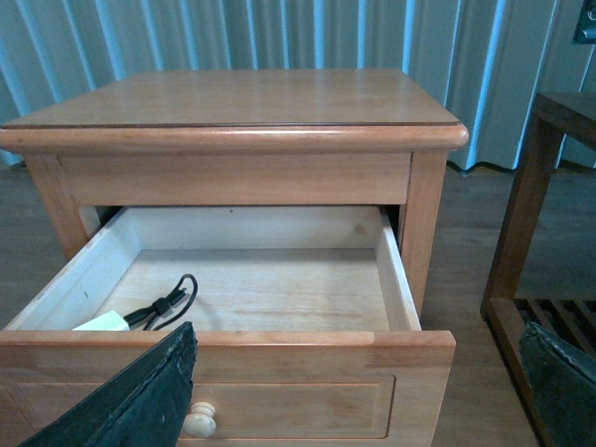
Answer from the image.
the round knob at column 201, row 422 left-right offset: left by 4 in
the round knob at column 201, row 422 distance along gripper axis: 4 in
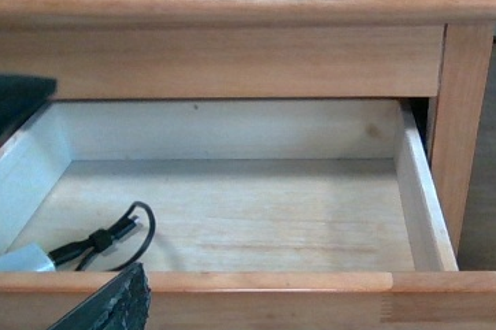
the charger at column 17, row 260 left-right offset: left by 9 in
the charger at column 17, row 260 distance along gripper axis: 9 in
